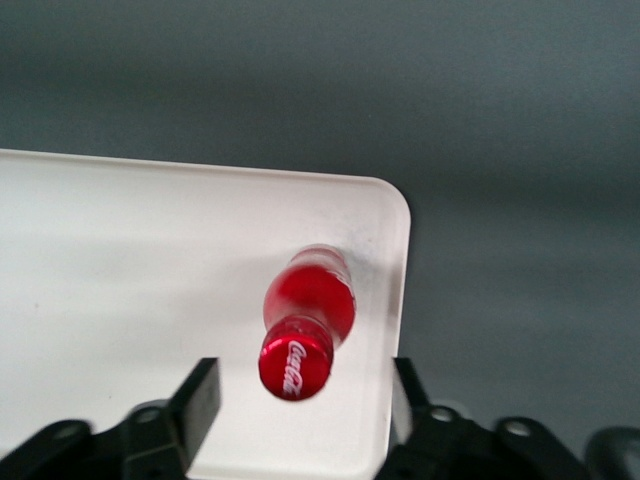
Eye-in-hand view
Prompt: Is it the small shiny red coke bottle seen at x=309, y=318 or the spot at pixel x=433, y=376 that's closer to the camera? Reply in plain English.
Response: The small shiny red coke bottle seen at x=309, y=318 sits closer.

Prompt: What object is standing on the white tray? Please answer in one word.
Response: Bottle

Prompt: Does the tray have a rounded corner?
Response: Yes, it does.

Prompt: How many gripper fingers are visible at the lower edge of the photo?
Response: There are two gripper fingers visible.

